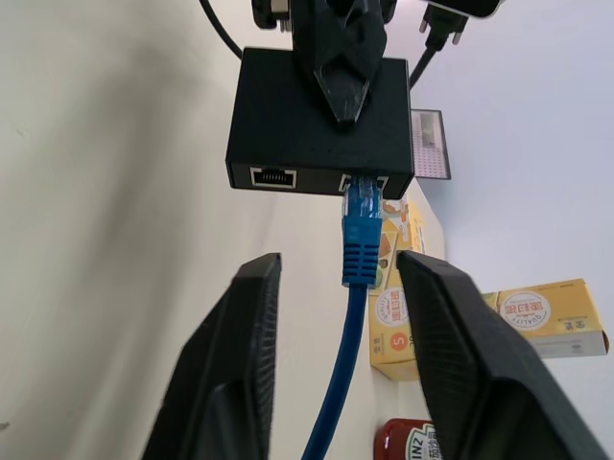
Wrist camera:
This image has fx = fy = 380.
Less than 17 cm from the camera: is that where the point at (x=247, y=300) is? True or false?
true

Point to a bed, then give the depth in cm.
There isn't a bed in this view.

